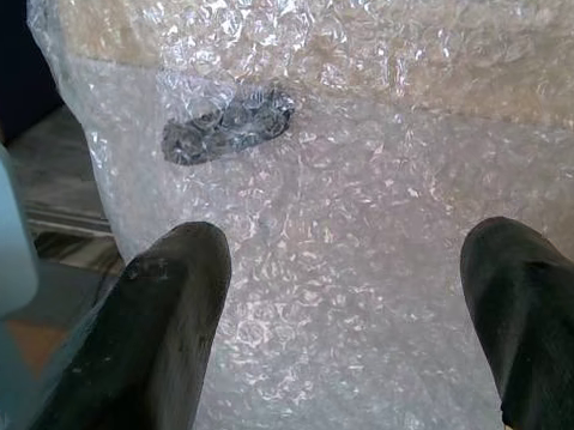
Prompt: For this image, determine the depth of pixel x=52, y=48.
1: 188 mm
2: 294 mm
Response: 1

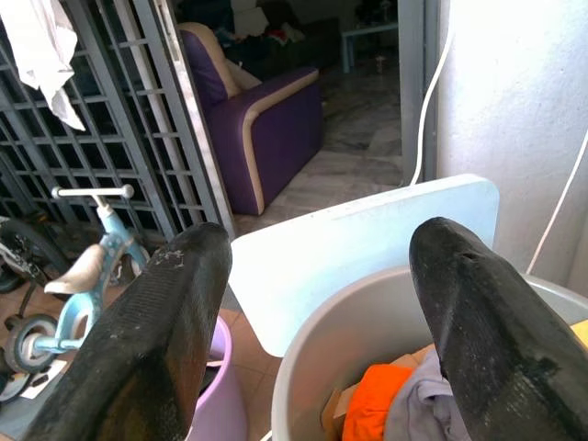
Prompt: For this image, determine the depth of pixel x=187, y=188.
1: 1324 mm
2: 827 mm
Response: 1

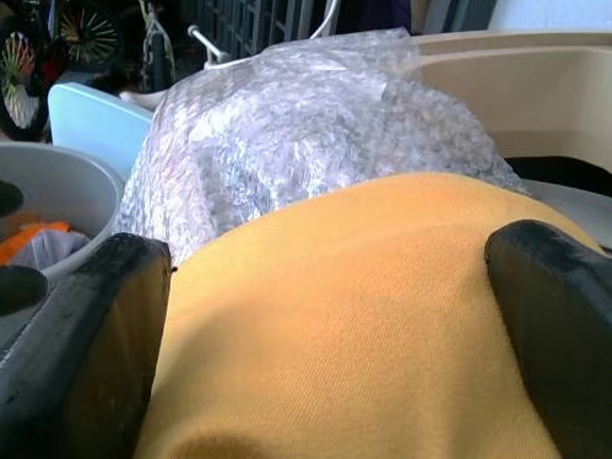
Prompt: For this image, determine the depth of pixel x=399, y=347.
1: 24 mm
2: 169 mm
3: 88 mm
4: 46 mm
Response: 3

